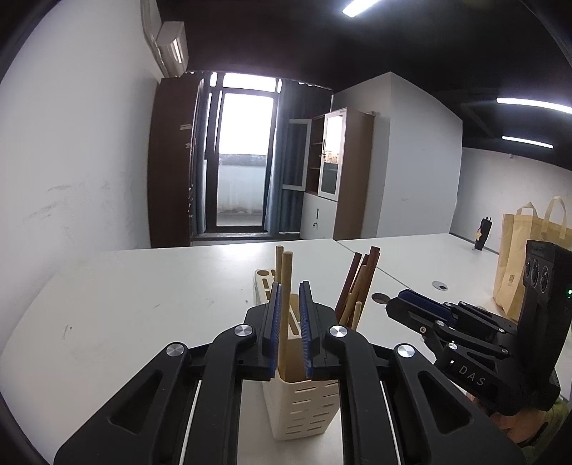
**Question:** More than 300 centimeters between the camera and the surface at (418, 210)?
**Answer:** No

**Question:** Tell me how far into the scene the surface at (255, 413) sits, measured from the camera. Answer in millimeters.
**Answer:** Roughly 230 millimeters from the viewpoint.

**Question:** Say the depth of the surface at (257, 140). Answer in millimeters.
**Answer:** That's 2993 millimeters.

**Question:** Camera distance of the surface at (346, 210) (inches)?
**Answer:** I'd estimate 93.0 inches.

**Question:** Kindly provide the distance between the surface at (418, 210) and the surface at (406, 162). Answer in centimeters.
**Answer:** ~64.6 centimeters

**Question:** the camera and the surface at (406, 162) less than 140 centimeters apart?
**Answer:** No

